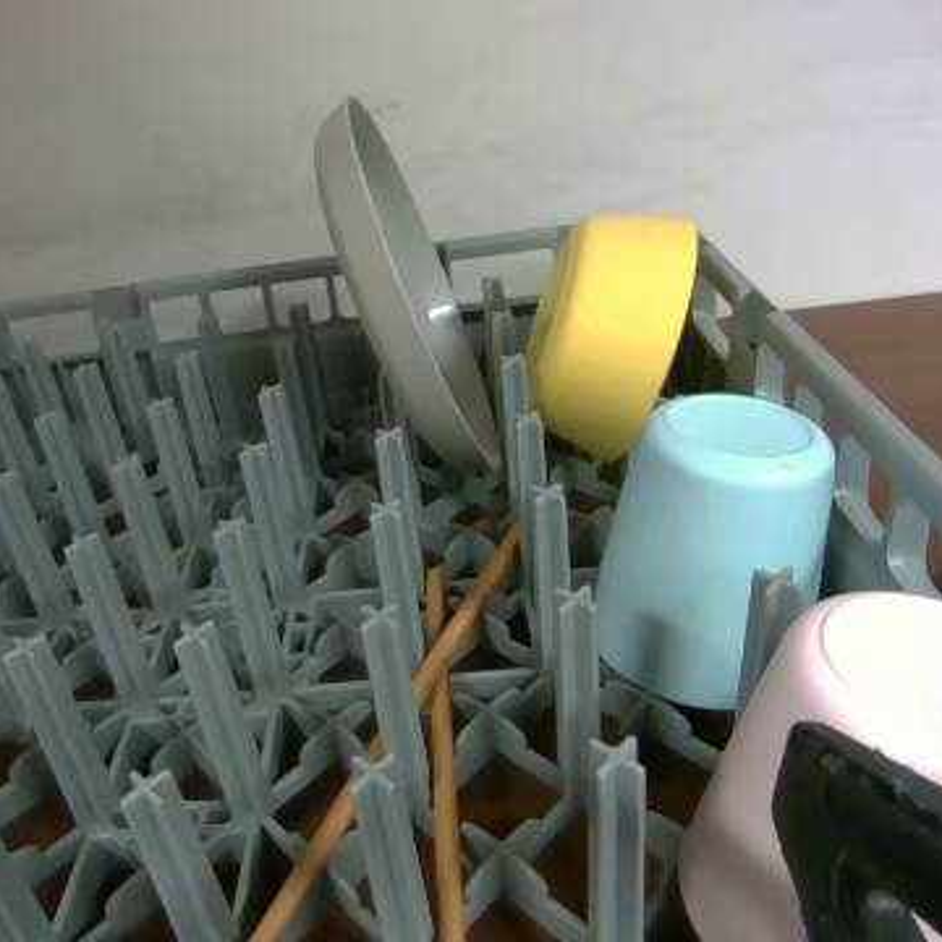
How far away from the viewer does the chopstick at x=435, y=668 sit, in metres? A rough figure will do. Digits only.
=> 0.30
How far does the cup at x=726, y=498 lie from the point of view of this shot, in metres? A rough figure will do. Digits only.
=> 0.25
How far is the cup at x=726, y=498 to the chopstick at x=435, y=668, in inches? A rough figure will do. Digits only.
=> 4
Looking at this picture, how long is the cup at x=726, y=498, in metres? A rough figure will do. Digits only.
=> 0.10
